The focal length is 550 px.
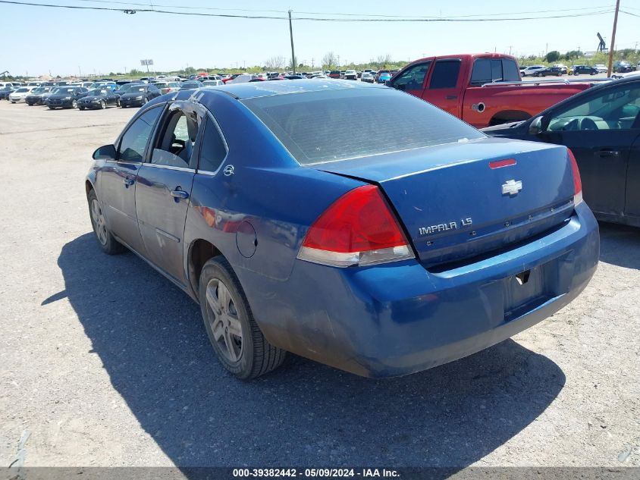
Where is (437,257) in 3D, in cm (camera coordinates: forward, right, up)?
(246, 53, -8)

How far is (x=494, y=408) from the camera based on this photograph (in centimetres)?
284

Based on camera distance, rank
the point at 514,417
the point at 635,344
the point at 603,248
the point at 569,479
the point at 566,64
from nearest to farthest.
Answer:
the point at 569,479 < the point at 514,417 < the point at 635,344 < the point at 603,248 < the point at 566,64

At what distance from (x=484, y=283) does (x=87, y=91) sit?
46318 mm

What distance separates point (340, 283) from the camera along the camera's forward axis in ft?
7.64

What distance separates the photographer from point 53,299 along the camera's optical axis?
4643 millimetres

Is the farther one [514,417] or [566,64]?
[566,64]

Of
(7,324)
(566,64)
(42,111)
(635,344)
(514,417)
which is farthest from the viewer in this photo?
(566,64)

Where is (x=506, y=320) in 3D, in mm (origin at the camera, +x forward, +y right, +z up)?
(2581, 876, -378)

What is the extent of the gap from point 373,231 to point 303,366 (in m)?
1.34

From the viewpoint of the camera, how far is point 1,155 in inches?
603

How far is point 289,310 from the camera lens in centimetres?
259

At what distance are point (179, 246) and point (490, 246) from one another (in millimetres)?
1986

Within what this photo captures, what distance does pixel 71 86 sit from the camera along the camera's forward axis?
44.8m

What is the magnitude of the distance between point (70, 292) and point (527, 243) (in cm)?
385

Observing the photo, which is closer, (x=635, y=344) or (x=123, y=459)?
(x=123, y=459)

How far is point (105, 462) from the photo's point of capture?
259 cm

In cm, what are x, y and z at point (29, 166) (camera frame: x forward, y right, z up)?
(1293, -684, 174)

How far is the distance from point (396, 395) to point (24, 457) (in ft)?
6.23

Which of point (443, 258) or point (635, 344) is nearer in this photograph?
point (443, 258)

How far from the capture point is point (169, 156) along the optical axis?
3898mm

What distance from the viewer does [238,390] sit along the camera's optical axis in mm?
3138

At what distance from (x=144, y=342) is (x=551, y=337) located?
272 centimetres
